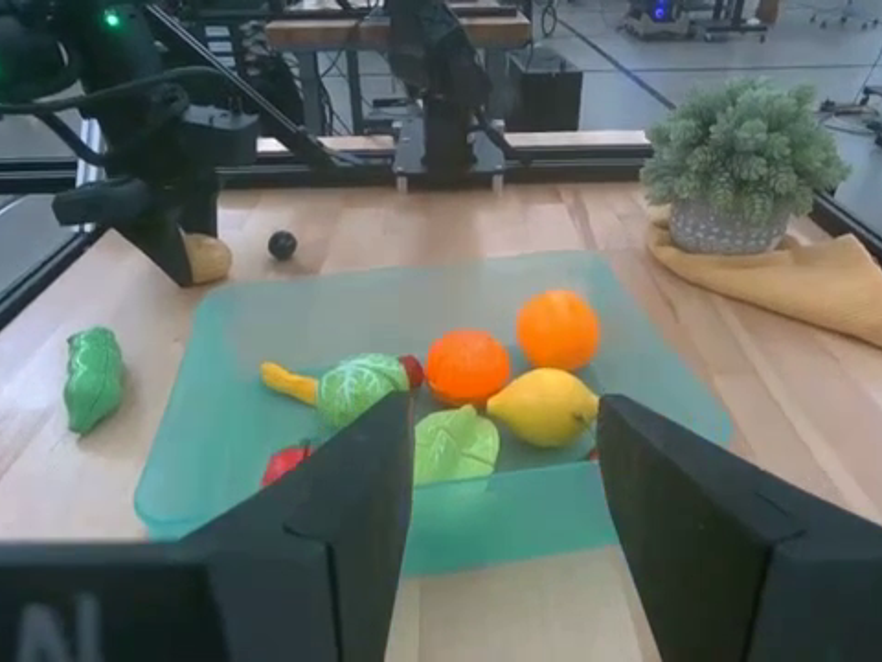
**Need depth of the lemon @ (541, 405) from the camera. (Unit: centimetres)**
approx. 32.3 cm

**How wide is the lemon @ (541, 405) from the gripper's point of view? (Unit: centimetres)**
approx. 4.7 cm

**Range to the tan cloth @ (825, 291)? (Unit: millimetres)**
approx. 435 mm

